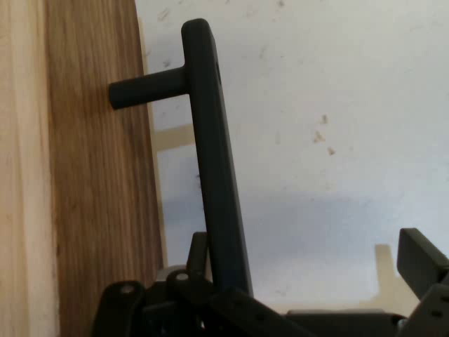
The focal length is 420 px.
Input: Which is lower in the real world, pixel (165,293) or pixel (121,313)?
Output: pixel (165,293)
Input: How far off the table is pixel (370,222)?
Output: approx. 0.0 cm
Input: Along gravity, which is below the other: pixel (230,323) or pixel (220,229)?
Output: pixel (220,229)
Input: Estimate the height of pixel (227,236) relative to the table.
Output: approx. 7.9 cm
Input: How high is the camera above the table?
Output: approx. 24.5 cm
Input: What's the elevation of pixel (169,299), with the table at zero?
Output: approx. 12.1 cm
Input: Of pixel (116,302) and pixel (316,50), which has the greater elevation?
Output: pixel (116,302)
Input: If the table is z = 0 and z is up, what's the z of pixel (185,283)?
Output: approx. 12.2 cm
